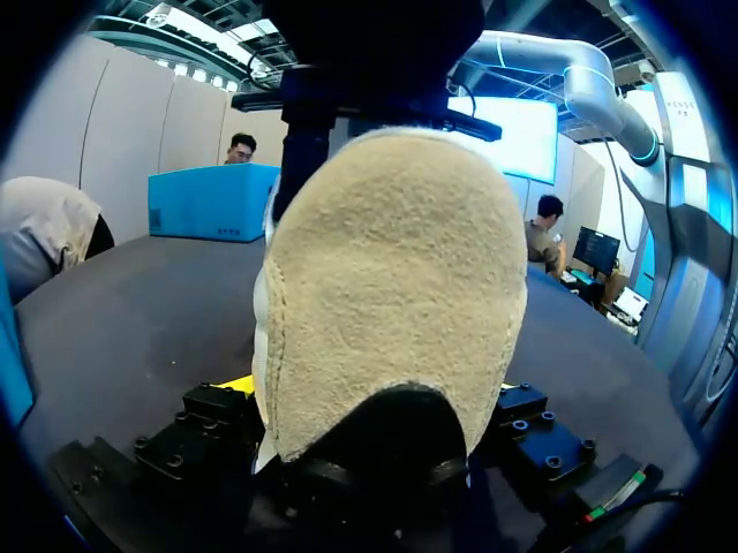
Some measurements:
Is the point at (221, 160) or is the point at (200, 297) the farther one from the camera?
Answer:
the point at (221, 160)
Is the point at (175, 220) or is the point at (228, 393) the farther one from the camera?
Answer:
the point at (175, 220)
Is the point at (195, 174) or is the point at (220, 105) the farther one from the camera?
Answer:
the point at (220, 105)
Estimate how far from the lens the point at (221, 99) is. Report lengths in m.
Answer:
1.571 metres
I want to know how far the point at (228, 393) is from the point at (175, 220). Report lengths in m.
Answer:
0.491 metres
